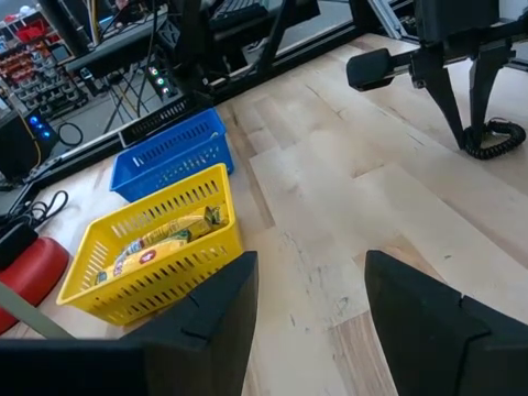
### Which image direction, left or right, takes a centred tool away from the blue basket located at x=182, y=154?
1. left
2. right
2

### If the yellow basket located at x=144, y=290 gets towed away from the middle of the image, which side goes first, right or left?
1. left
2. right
1

